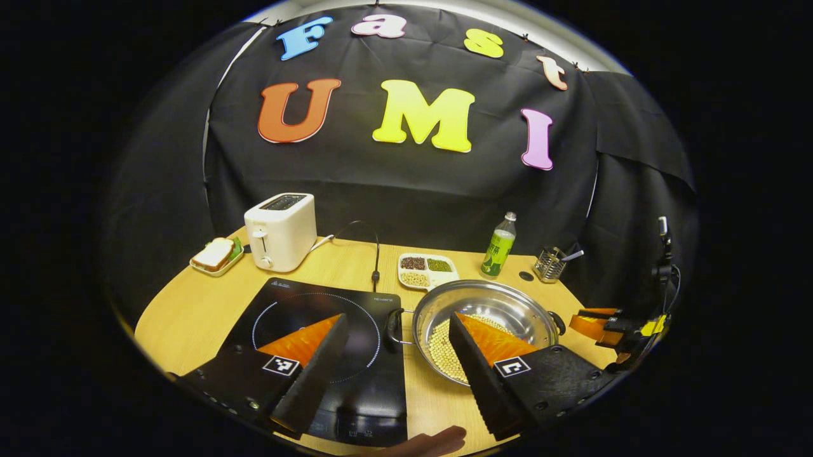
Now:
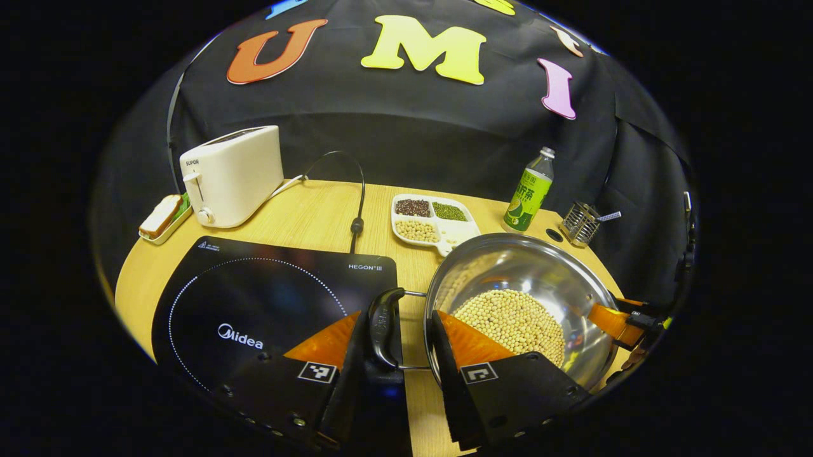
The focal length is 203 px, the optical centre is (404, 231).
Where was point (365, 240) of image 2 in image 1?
[381, 285]
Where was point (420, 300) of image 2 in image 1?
[411, 318]
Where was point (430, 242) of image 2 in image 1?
[423, 286]
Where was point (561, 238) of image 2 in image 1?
[532, 278]
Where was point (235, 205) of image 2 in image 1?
[290, 257]
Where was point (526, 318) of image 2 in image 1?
hidden
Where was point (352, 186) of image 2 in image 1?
[369, 246]
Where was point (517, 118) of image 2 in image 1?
[499, 179]
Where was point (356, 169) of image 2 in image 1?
[372, 234]
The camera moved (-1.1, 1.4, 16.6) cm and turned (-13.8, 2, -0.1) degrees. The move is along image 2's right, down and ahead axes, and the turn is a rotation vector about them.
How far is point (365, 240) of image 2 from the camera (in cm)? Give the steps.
In image 1: (381, 285)
Lens distortion: too large to triangulate
Depth by eye ≈ 28.8 cm
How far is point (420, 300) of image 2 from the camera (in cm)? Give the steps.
In image 1: (411, 318)
Lens distortion: too large to triangulate
Depth by eye ≈ 21.2 cm
